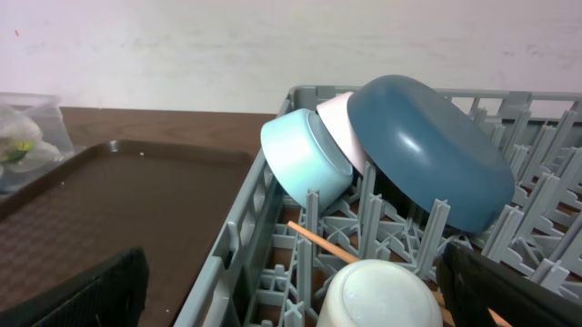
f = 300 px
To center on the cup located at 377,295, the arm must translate right.
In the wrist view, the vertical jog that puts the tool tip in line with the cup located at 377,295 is 2.2 inches down.
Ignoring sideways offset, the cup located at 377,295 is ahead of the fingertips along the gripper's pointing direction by 1.6 inches.
